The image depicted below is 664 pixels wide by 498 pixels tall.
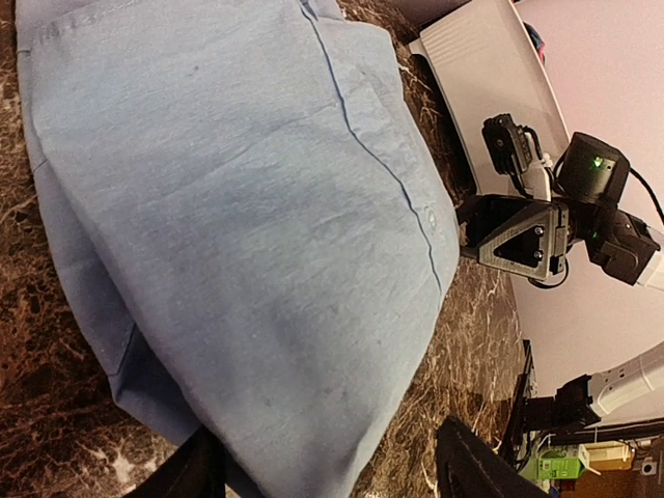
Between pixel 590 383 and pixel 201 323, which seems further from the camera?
pixel 590 383

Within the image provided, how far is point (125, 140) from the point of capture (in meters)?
0.109

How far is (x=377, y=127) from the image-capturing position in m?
0.164

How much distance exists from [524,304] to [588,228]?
44.2 cm

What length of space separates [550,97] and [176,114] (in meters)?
0.437

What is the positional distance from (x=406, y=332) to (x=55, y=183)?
13.7cm

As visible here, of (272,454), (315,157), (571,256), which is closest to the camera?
(272,454)

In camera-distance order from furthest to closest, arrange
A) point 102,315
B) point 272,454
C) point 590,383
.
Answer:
point 590,383, point 102,315, point 272,454

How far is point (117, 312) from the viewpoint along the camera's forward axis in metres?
0.106

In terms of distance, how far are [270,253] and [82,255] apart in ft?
0.216

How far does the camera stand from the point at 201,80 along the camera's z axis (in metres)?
0.126

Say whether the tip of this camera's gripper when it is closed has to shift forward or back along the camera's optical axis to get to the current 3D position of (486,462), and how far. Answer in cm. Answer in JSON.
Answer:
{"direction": "back", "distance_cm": 2.8}

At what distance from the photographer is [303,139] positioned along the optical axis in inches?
5.46

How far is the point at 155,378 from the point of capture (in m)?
0.108

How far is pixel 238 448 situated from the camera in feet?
0.256

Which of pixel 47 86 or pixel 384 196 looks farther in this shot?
pixel 384 196

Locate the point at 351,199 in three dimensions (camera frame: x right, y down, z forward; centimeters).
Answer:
(1.1, -2.0, 13.7)

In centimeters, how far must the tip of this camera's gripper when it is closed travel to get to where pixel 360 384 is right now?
2.0

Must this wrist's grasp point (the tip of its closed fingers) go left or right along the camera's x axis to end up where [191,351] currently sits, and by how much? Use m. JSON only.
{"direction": "left", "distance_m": 0.036}

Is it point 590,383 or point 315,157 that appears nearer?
point 315,157

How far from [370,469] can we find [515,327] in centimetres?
51.2

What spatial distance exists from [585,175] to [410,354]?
300 millimetres

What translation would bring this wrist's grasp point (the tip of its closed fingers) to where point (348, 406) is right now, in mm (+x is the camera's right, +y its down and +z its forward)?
(5, -7, 7)

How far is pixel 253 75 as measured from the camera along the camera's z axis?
0.135m

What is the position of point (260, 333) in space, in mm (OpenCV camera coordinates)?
(-17, 23, 95)

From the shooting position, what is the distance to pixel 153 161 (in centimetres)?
11.1

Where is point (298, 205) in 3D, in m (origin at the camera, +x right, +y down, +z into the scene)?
(-0.009, -0.016, 0.124)
